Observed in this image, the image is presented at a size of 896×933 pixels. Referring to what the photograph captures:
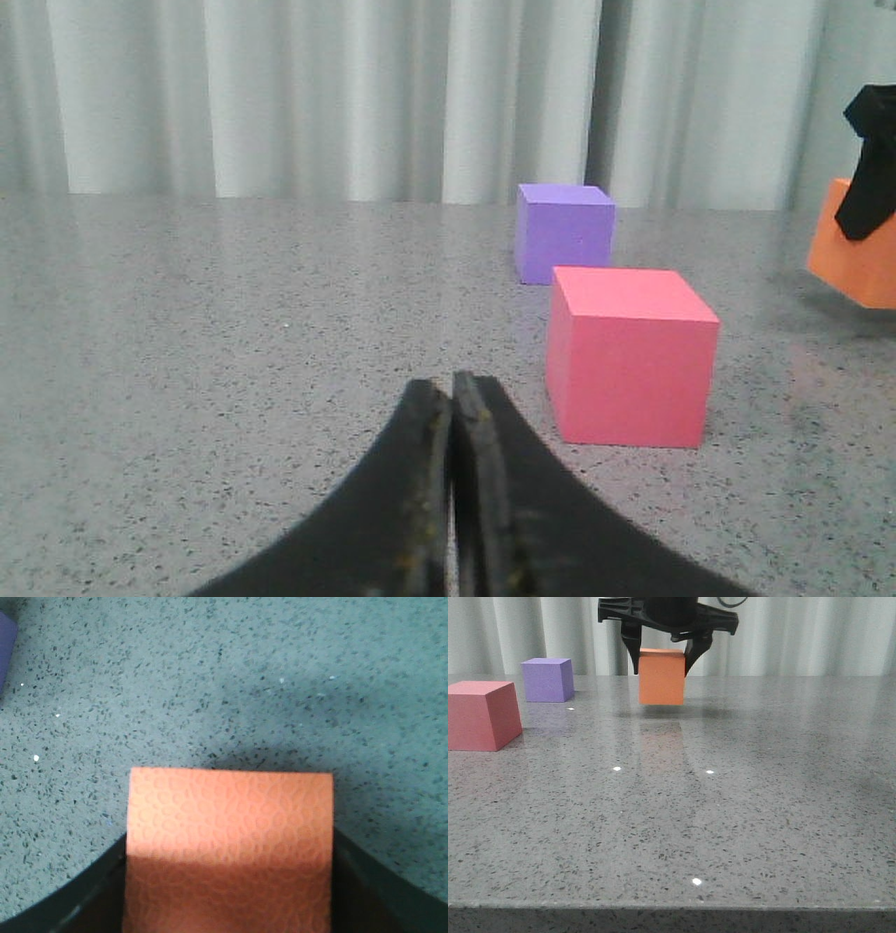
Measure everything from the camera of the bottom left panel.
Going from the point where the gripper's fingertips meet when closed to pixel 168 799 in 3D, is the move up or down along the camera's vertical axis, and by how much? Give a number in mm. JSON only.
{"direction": "up", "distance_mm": 20}

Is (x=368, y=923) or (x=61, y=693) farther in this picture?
(x=61, y=693)

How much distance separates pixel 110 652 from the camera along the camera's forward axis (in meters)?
0.210

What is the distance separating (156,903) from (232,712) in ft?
0.448

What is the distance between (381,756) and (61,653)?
0.195 m

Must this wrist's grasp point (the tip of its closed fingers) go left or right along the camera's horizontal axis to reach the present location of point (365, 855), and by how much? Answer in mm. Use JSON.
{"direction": "right", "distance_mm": 32}

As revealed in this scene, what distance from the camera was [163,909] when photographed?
0.077 metres

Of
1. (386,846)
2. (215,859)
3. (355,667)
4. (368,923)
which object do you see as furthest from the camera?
(355,667)

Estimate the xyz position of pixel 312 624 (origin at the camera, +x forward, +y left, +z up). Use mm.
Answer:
(200, -52, 76)

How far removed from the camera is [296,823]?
3.56 inches

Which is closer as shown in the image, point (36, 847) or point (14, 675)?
point (36, 847)

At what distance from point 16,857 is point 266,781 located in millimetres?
165

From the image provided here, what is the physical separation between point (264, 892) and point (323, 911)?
0.072 feet

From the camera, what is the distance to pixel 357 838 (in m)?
0.174

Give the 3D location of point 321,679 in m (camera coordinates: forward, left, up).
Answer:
(0.193, -0.056, 0.043)

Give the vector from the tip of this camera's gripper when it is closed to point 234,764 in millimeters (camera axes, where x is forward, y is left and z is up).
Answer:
(72, -4, 28)

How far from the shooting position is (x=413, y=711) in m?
0.184

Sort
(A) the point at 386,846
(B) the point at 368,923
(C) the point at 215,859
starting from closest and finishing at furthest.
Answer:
(B) the point at 368,923, (C) the point at 215,859, (A) the point at 386,846

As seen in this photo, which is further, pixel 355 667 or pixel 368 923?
pixel 355 667

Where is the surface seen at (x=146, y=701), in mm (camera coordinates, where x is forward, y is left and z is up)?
(201, 44, 32)

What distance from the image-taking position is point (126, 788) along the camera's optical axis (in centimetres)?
19.2

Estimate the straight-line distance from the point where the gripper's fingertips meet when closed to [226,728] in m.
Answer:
0.090

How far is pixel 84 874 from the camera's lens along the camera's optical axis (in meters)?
0.081

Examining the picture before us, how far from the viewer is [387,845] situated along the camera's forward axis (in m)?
0.172

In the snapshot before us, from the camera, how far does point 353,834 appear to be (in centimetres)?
17.5

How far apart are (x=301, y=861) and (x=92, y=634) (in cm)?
18.9

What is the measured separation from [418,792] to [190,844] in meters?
0.138
